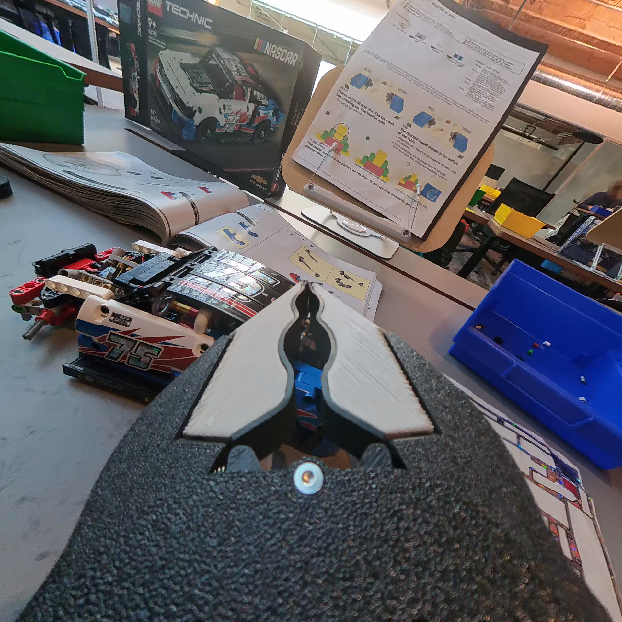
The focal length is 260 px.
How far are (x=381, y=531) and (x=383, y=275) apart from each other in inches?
18.19

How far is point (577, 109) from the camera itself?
4649 millimetres

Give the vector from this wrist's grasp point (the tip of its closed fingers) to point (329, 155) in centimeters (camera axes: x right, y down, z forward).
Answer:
(3.5, -27.2, 32.8)

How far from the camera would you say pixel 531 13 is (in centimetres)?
415.6

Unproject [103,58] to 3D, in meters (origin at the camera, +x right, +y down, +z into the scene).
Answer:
(-1.895, -2.310, 2.387)

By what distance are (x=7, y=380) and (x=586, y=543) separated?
422 millimetres

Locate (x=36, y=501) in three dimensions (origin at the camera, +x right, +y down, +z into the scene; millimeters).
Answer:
(-129, 90, 123)

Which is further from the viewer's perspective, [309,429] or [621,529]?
[621,529]

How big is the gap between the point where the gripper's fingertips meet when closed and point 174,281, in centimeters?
8.8

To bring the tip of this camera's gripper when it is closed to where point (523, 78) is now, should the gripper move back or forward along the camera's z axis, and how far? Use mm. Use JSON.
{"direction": "forward", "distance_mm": 331}

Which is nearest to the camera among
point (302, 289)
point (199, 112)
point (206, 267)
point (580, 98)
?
point (302, 289)

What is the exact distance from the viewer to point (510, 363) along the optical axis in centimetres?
29.0

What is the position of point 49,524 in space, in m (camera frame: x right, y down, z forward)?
(-0.119, 0.097, 0.119)

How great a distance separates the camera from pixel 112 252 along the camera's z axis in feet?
0.714

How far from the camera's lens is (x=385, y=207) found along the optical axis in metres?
0.474

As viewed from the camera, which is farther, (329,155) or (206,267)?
(329,155)

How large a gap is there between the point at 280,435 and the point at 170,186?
0.393 metres

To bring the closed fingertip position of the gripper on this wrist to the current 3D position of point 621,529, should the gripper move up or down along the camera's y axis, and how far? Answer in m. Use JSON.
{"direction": "down", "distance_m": 0.204}

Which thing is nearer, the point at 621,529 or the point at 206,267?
the point at 206,267

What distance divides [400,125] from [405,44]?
157 millimetres

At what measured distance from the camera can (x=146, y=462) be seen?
0.058m

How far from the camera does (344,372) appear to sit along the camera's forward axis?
0.264 ft

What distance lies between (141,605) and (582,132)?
25.568 feet

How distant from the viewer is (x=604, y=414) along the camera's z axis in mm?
338

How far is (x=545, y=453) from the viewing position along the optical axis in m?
0.264

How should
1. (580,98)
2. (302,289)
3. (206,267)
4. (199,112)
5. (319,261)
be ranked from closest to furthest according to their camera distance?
(302,289) → (206,267) → (319,261) → (199,112) → (580,98)

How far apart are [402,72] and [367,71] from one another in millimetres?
63
